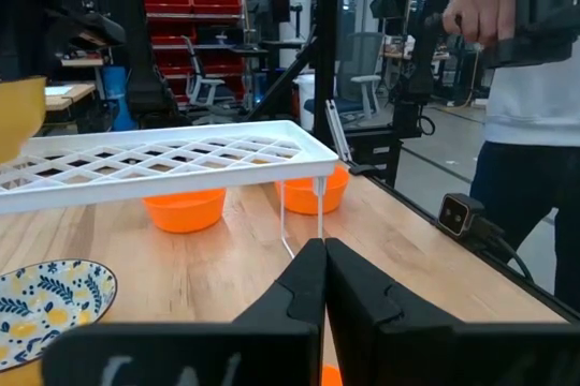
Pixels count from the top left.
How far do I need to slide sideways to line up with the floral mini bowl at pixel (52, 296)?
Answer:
Left by 0.225 meters
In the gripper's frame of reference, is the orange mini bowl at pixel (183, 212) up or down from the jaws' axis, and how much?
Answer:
Down by 0.114 meters
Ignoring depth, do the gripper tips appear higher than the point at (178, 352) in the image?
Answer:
Yes
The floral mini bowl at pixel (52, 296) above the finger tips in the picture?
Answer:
No
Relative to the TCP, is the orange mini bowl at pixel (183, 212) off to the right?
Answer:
No
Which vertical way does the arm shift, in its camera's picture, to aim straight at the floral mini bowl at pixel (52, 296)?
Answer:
Down
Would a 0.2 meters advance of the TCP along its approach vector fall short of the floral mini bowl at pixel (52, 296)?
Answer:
No
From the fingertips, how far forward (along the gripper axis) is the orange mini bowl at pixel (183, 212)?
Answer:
0.308 meters
